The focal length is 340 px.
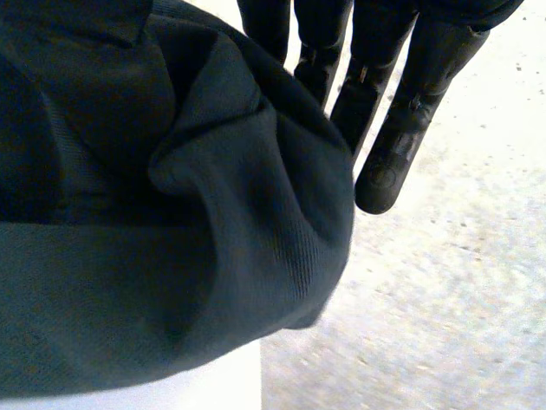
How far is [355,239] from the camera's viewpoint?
1.707 feet

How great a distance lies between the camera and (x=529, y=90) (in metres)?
0.469

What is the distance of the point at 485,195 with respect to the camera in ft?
1.669

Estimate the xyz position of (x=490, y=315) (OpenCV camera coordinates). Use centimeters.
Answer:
(36.3, 18.4, 56.9)

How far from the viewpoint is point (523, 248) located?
53.6 cm

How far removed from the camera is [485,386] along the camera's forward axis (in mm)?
612

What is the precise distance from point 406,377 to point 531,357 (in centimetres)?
22.1

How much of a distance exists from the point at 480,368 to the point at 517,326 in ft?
0.325

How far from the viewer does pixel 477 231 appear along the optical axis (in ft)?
1.724

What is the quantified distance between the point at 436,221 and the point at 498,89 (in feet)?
0.658

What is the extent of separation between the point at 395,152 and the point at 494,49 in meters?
0.456

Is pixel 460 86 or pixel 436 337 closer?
pixel 460 86

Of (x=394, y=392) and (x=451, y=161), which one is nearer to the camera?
(x=451, y=161)

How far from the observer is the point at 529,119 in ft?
1.573

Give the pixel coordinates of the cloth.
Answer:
(170,216)

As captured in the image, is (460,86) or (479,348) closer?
(460,86)

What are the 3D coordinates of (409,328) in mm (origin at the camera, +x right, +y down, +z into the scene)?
(228, 208, 571)

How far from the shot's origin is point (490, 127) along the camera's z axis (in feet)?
1.578
